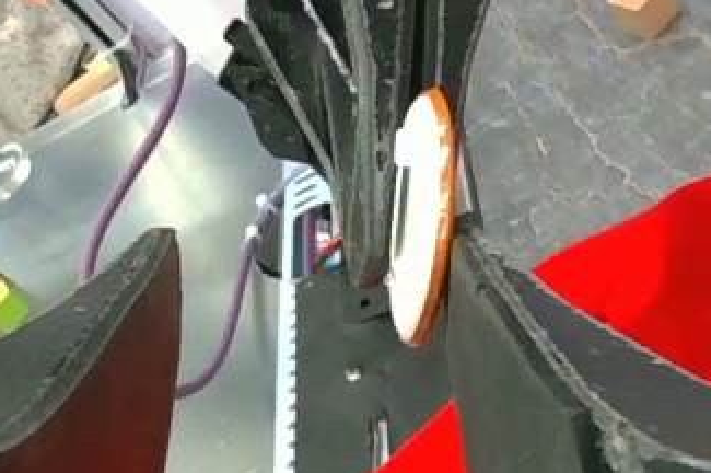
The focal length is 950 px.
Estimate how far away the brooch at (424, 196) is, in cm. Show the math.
Actual size ≈ 4.3 cm
Edges: (415, 345), (431, 89)
Apparent size = sqrt((431 - 415)^2 + (345 - 89)^2) = 256 px
Depth = focal length * actual size / apparent size = 950 * 4.3 / 256 = 16.0 cm
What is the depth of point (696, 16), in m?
0.525
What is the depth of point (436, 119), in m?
0.155
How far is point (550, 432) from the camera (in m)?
0.082
